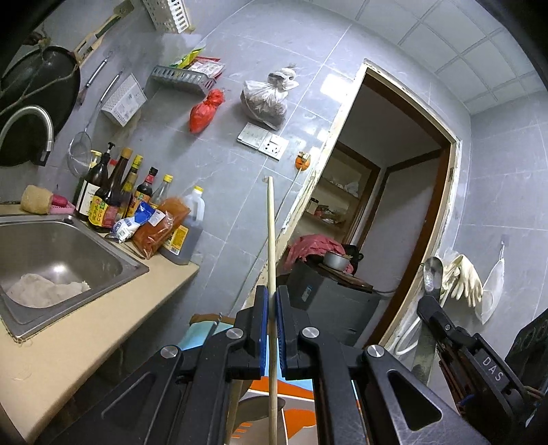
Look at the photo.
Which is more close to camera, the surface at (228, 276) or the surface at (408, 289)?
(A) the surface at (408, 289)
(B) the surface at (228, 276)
B
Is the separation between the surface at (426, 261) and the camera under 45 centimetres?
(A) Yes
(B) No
B
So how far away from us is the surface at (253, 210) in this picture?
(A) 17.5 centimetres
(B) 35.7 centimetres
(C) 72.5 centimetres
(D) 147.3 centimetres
C
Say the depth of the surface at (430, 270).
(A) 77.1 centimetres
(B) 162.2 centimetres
A
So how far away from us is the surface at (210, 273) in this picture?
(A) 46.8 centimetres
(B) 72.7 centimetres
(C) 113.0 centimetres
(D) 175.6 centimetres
B
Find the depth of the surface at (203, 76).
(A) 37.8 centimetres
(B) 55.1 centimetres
B
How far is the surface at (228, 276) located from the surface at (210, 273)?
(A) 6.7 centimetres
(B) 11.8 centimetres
A
